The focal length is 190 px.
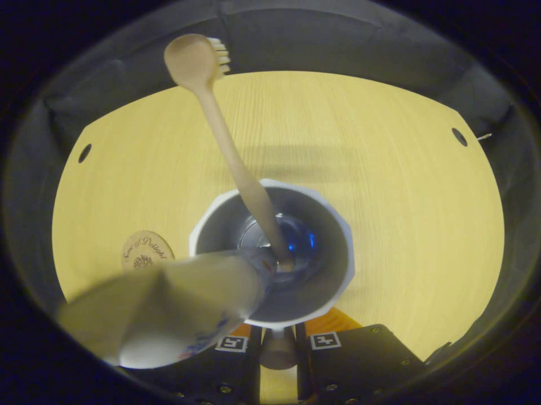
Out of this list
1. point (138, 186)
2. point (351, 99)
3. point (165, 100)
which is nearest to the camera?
point (138, 186)

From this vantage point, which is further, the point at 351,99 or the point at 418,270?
the point at 351,99

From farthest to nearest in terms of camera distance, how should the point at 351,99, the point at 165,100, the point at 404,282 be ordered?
the point at 165,100
the point at 351,99
the point at 404,282

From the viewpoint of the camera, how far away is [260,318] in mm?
75

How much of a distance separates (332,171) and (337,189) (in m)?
0.024

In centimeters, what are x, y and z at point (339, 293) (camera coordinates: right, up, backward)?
(3.2, -4.8, -7.1)

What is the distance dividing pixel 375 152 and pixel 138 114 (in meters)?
0.423

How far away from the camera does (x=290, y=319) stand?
7.2 cm

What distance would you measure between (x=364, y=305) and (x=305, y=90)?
342mm

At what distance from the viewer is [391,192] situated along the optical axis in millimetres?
177

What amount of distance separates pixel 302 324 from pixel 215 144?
0.222 m

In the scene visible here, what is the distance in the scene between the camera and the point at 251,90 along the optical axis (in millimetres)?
237

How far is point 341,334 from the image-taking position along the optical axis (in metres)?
0.062

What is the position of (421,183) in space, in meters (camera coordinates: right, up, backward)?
(0.200, 0.032, -0.177)

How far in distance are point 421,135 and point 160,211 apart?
401 mm

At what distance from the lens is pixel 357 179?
0.604 feet

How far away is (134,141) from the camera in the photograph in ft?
0.736

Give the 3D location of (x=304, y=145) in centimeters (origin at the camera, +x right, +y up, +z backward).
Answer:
(3.9, 7.6, -20.0)

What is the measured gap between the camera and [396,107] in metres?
0.218

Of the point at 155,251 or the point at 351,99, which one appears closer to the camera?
the point at 155,251

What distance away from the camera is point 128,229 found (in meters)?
0.181

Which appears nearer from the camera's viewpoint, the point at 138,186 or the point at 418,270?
the point at 418,270
